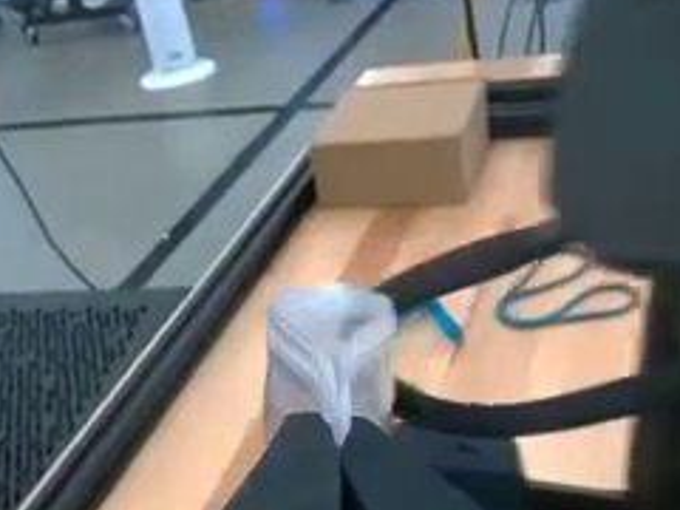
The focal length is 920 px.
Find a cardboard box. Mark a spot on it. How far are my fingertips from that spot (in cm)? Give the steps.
Where the fingertips would meet: at (336, 467), depth ~ 11.0 cm
Cardboard box: at (403, 137), depth ~ 61.4 cm
Forward = object depth - fingertip depth = 61.4 - 11.0 = 50.4 cm
Right of the fingertips ~ 9.2 cm
Down from the fingertips ~ -13.2 cm
Straight-line distance = sqrt(forward**2 + right**2 + down**2) = sqrt(50.4**2 + 9.2**2 + (-13.2)**2) = 52.9 cm
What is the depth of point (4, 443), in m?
0.761
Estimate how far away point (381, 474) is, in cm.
8.8
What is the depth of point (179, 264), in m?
2.306
